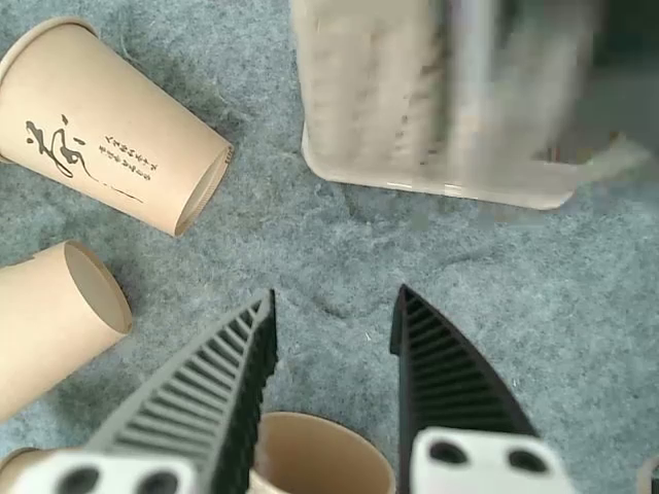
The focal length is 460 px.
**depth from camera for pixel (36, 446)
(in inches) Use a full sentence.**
Seen from the camera, pixel (36, 446) lies at a depth of 9.5 in.

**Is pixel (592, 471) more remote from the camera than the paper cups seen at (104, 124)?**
Yes.

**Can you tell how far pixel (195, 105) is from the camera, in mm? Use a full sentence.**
Looking through the camera, pixel (195, 105) is about 250 mm away.

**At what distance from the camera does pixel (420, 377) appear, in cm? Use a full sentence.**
The z-distance from the camera to pixel (420, 377) is 9.8 cm.

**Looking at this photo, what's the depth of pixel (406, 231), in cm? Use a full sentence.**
Pixel (406, 231) is at a depth of 24.3 cm.

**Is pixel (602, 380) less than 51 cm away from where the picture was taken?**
Yes.

